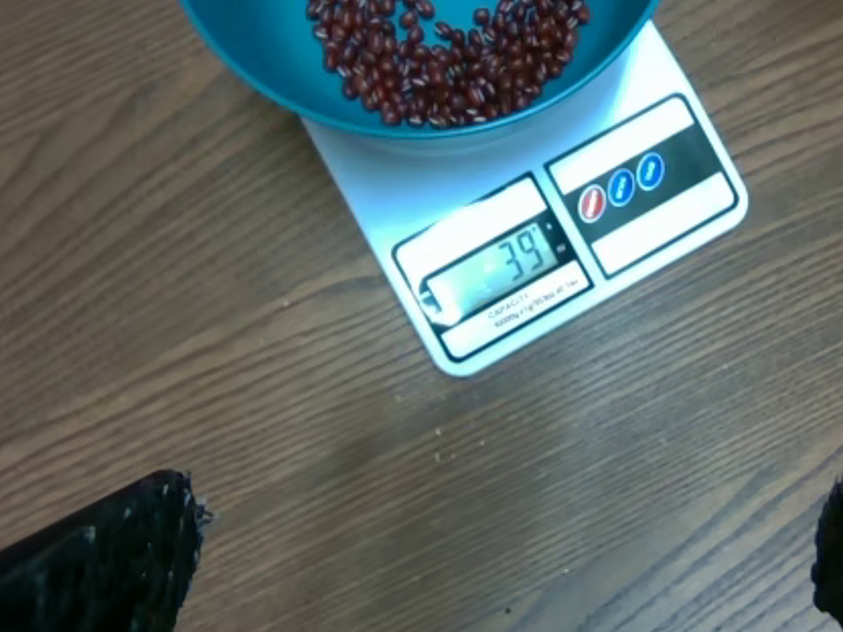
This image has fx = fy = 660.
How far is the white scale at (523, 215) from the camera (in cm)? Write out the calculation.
Physical size ≈ 15.1 cm
Edge pixels: (375, 255), (689, 87)
Size in pixels = √((689 - 375)² + (255 - 87)²) = 356 px
Distance = focal length · physical size / size in pixels = 660 · 15.1 / 356 = 28.0 cm
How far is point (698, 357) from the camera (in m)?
0.29
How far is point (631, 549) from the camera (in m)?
0.28
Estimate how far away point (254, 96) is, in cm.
30.2
